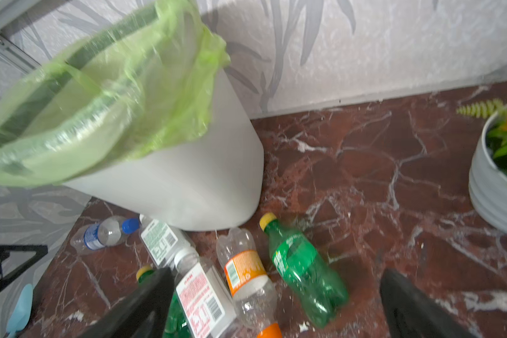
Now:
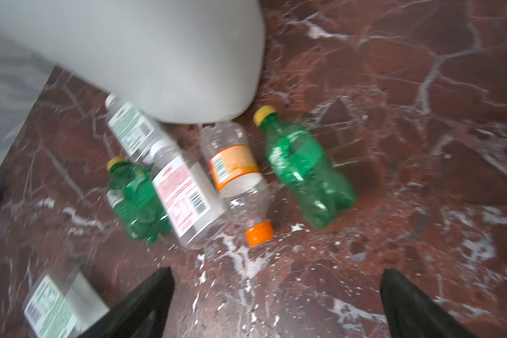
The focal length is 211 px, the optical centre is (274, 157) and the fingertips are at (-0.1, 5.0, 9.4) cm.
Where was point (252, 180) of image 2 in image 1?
[260, 282]
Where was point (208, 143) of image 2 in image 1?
[222, 251]
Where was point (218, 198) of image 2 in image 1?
[232, 301]
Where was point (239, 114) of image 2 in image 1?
[247, 219]
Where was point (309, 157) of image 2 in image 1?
[305, 259]
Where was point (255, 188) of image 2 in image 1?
[263, 289]
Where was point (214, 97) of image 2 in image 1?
[226, 211]
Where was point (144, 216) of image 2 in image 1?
[167, 326]
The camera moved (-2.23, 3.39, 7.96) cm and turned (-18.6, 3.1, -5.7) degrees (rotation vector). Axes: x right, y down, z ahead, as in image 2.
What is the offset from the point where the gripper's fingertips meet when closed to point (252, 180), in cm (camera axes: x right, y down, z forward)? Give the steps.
In image 1: (260, 282)
Lens distortion: small, but non-square pixels can throw off triangulation
Estimated depth ≈ 25.3 cm
Right of the camera ≈ -2.6 cm
Down from the camera ≈ 2.6 cm
From the fingertips = (right, down, depth) - fingertips = (-2.6, 2.6, 25.3) - (-0.1, 5.0, 9.4) = (-2.5, -2.4, 15.9) cm
Would closing now pinch that exact spot? no
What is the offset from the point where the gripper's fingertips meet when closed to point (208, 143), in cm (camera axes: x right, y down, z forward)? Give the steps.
In image 1: (222, 251)
Lens distortion: small, but non-square pixels can throw off triangulation
Estimated depth ≈ 27.2 cm
Right of the camera = (x - centre x) × depth / focal length = (208 - 274) × 27.2 / 211 = -8.5 cm
Down from the camera = (y - centre y) × depth / focal length = (143 - 157) × 27.2 / 211 = -1.8 cm
From the fingertips = (right, down, depth) - fingertips = (-8.5, -1.8, 27.2) - (-0.1, 5.0, 9.4) = (-8.4, -6.8, 17.8) cm
Would closing now pinch that exact spot? no
